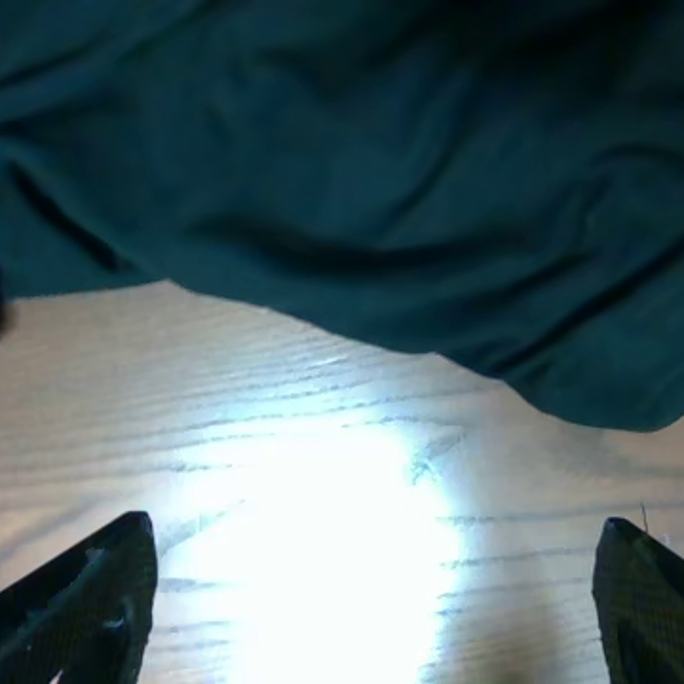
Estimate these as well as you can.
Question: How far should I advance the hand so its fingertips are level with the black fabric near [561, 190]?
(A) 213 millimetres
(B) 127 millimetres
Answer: A

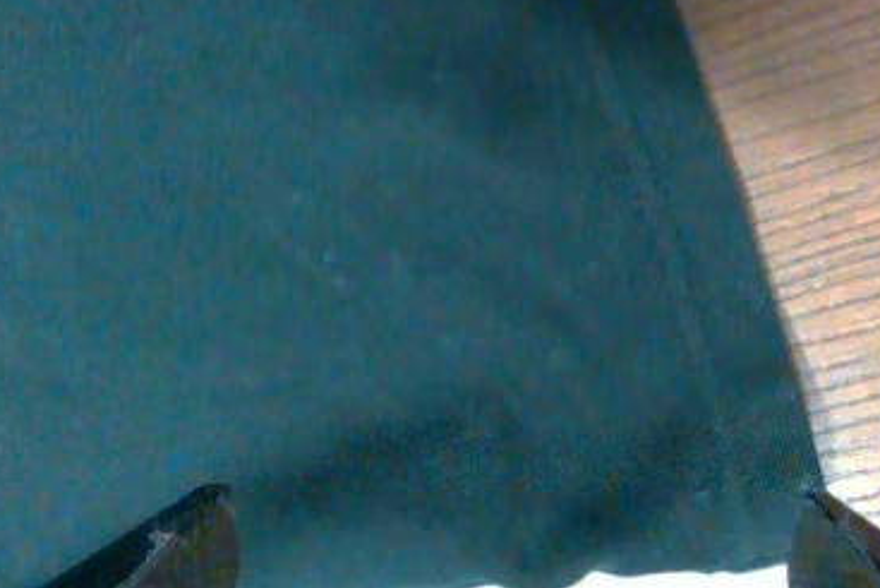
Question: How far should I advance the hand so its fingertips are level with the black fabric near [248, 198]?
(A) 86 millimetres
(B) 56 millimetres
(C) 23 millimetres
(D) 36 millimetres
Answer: A

